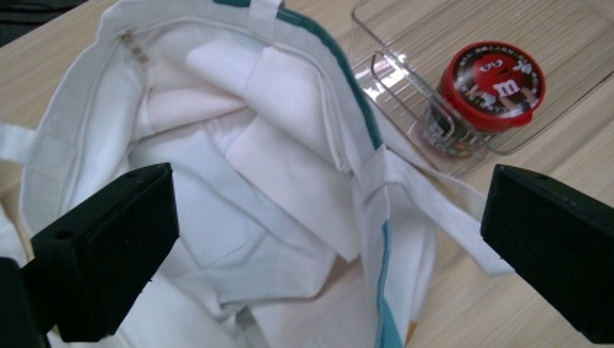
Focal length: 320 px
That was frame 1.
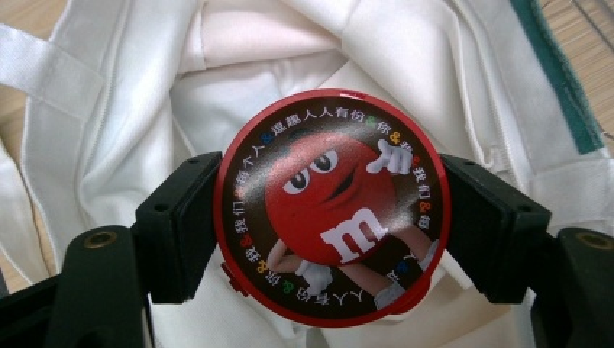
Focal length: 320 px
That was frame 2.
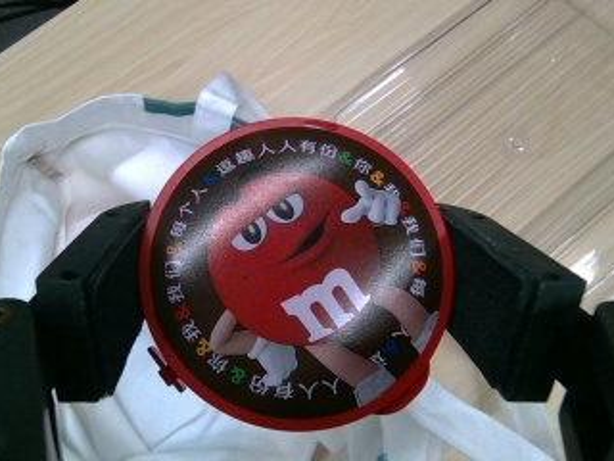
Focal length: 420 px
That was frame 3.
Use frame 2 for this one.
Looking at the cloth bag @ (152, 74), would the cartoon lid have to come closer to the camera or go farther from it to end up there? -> Farther.
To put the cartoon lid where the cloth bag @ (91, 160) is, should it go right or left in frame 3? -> Left.
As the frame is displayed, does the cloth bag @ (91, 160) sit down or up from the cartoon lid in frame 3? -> Up.
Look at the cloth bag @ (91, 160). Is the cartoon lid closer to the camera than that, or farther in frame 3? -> Closer.
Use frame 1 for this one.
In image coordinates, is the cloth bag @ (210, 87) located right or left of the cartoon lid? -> Left.
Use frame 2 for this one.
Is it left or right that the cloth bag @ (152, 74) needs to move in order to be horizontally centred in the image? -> Right.
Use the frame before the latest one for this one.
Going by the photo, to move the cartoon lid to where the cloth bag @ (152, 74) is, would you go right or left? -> Left.
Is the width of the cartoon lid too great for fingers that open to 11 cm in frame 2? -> No.
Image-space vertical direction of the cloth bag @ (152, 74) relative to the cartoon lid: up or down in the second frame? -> Up.
